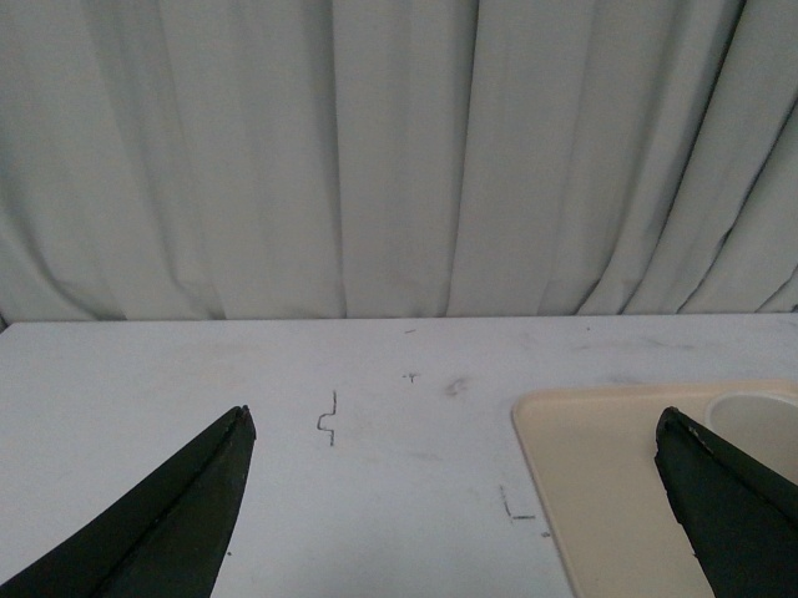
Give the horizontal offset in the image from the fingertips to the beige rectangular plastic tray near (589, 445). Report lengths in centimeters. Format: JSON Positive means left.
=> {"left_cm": -15.6}
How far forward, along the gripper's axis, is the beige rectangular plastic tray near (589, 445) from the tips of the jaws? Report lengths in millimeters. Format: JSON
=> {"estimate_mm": 232}
